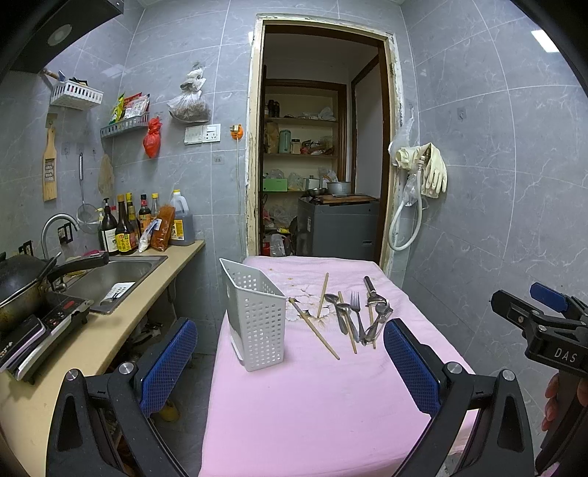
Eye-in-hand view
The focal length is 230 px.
How much farther from the camera is the spot at pixel <156, 85> than the perforated holder @ <255, 316>?
42.4 centimeters
the spot at pixel <443, 372> or the spot at pixel <358, 155> nearer to camera
the spot at pixel <443, 372>
Order the spot at pixel <437, 203> and the spot at pixel <374, 273> by distance to the camera: which is closest?
the spot at pixel <374, 273>
If I'm looking through this camera, how far away is the spot at pixel <317, 179>?
221.1 centimeters
Report the depth value at the spot at pixel <265, 155>.
217.3 centimeters
